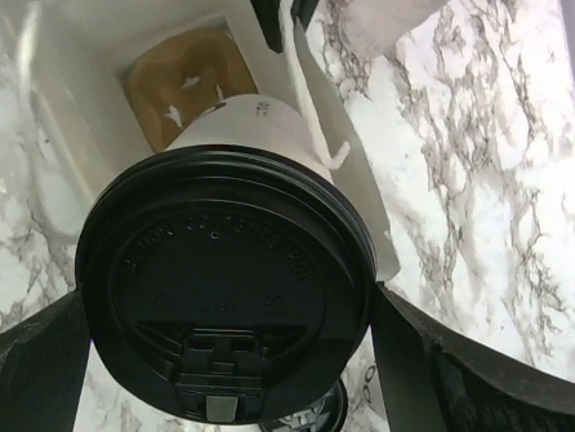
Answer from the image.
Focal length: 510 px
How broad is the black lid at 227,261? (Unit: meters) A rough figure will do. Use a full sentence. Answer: A grasp on the black lid at 227,261 requires a jaw opening of about 0.08 meters.
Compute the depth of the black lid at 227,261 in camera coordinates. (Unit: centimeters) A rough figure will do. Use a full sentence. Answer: The black lid at 227,261 has a depth from the camera of 13 centimeters.
